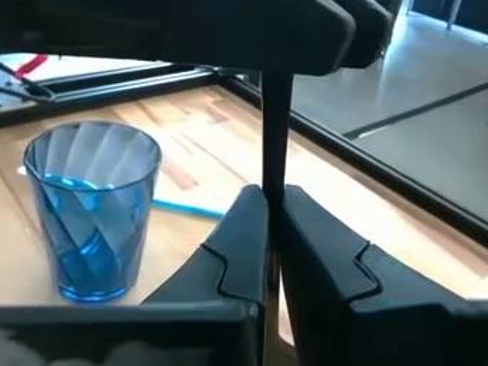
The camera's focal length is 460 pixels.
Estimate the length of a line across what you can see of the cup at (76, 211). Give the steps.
Actual size ≈ 7.0 cm
Endpoints: (37, 211), (147, 211)
Size in the image = 147 - 37 = 110 px
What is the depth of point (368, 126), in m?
2.62
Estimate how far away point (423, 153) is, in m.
2.44
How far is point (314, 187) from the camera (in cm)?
51.1
